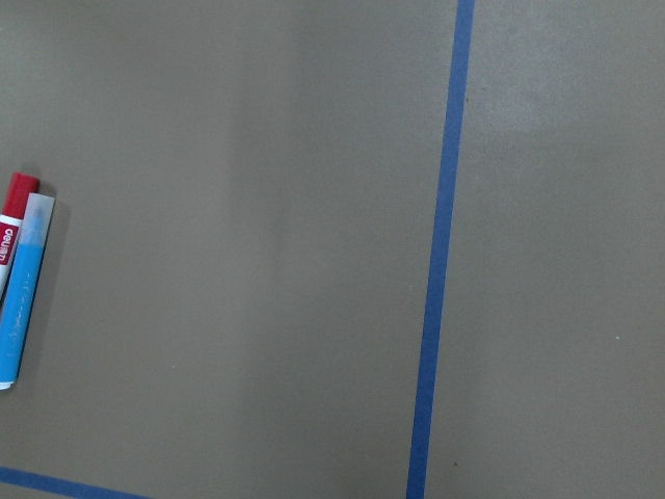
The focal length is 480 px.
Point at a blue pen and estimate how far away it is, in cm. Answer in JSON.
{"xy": [33, 233], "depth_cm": 32.5}
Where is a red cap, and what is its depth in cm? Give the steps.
Position in the image: (24, 184)
Edge pixels: (14, 217), (27, 175)
Size in pixels = √((27 − 14)² + (217 − 175)²) = 44 px
Actual size ≈ 3.1 cm
Depth = focal length × actual size ÷ size in pixels = 480 × 3.1 ÷ 44 = 33.8 cm
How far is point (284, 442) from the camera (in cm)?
29.4
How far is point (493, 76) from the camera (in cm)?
29.5
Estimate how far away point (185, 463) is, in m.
0.303
